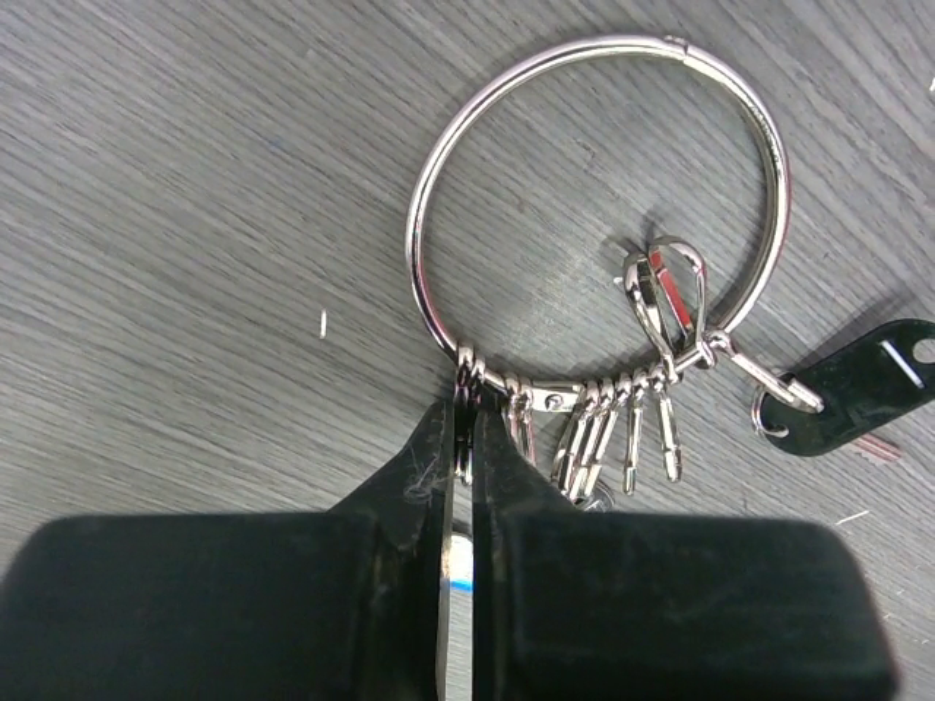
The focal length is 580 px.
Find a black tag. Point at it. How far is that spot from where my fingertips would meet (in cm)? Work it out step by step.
Where the fingertips would meet: pixel (459, 418), depth ≈ 14.9 cm
Black tag: pixel (862, 387), depth ≈ 14.3 cm
Forward = object depth - fingertip depth = 14.3 - 14.9 = -0.6 cm
Right of the fingertips ≈ 10.2 cm
Down from the fingertips ≈ -0.8 cm
Total distance = √(forward² + right² + down²) = √((-0.6)² + 10.2² + (-0.8)²) = 10.2 cm
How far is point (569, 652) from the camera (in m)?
0.031
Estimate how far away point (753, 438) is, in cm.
16.5
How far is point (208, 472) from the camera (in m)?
0.154
